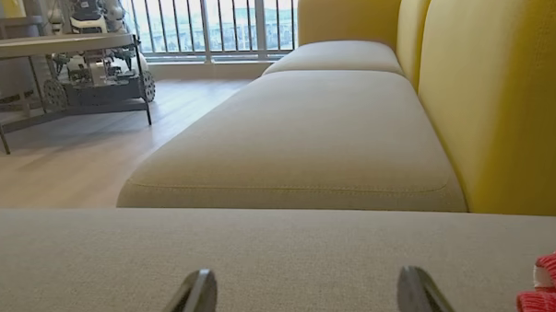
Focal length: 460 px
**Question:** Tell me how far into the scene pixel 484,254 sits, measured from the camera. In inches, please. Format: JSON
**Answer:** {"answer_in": 14.9}

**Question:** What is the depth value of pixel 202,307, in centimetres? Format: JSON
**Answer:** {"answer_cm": 9.3}

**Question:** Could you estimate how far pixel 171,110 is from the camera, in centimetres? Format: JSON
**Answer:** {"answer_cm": 294.6}

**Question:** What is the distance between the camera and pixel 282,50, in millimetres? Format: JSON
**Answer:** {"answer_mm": 4172}

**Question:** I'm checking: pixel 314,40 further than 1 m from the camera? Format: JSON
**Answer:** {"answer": true}

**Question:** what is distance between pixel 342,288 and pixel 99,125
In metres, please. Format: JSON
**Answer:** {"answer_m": 2.565}

